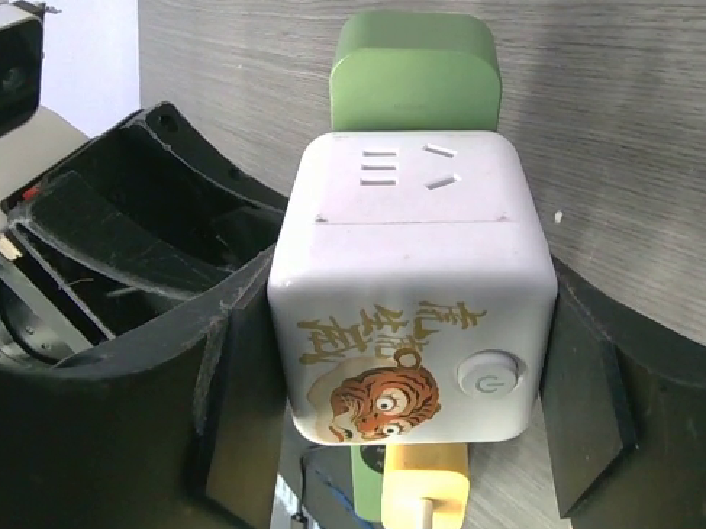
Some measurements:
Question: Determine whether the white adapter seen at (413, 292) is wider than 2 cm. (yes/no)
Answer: yes

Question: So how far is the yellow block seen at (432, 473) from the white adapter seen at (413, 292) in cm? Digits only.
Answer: 10.5

